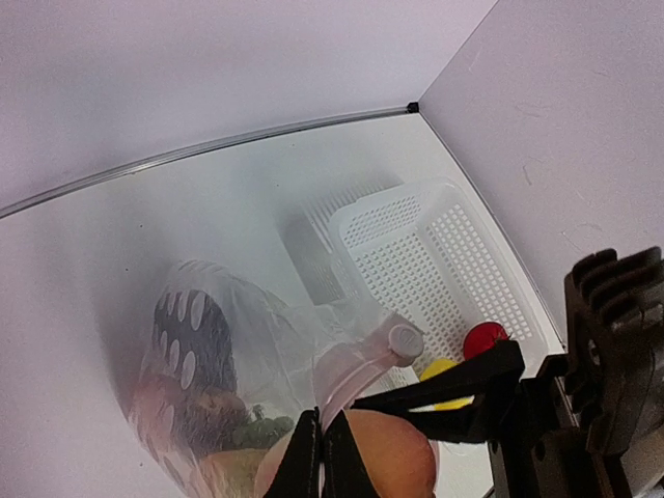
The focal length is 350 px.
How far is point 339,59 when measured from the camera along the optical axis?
20.90 inches

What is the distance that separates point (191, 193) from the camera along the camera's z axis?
48.3cm

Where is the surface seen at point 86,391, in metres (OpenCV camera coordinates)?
(-0.275, 0.174, 0.324)

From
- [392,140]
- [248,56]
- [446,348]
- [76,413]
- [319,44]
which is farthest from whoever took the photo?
[392,140]

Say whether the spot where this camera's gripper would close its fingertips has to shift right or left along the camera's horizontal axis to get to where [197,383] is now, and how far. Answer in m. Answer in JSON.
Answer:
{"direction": "left", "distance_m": 0.143}

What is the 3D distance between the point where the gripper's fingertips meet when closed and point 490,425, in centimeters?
10.4

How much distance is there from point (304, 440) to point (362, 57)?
0.61 metres

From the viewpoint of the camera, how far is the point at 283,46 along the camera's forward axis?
44.7cm

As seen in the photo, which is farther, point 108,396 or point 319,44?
point 319,44

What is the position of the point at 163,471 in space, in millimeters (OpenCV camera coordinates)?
(-182, 262, 318)

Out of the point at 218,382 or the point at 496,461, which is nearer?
the point at 496,461

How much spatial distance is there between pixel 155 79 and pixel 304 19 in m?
0.21

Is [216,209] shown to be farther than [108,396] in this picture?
Yes

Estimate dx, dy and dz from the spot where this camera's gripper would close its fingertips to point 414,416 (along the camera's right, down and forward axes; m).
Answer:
(0.044, 0.030, 0.057)

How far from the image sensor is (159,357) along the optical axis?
36.9cm

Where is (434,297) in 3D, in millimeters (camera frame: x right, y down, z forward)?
(183, 88, 551)

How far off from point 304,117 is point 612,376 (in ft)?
2.11

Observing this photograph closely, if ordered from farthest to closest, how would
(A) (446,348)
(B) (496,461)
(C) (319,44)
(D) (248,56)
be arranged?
(A) (446,348), (C) (319,44), (D) (248,56), (B) (496,461)

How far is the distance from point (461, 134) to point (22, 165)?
32.75 inches

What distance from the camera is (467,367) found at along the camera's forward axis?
0.14m

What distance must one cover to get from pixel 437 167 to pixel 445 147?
8.5 cm

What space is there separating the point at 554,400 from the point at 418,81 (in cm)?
74.3

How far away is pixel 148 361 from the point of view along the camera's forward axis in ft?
1.20

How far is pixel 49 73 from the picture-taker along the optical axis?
27.5 centimetres

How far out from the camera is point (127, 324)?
0.38 m

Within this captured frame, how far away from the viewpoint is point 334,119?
2.194 feet

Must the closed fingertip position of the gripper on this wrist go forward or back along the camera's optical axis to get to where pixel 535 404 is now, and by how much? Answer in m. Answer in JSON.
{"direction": "forward", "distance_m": 0.034}
